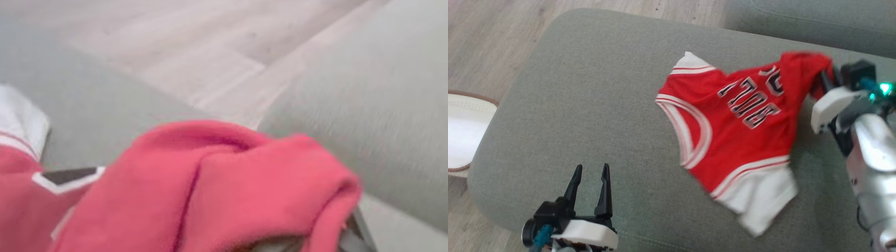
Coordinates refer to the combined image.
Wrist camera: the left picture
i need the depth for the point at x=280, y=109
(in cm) 49.2
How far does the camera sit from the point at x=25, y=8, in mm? 1306
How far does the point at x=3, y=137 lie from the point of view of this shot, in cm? 23.7
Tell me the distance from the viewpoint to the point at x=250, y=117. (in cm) 100.1
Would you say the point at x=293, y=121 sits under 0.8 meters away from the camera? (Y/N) Y
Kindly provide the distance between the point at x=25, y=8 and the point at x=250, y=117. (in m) 0.787
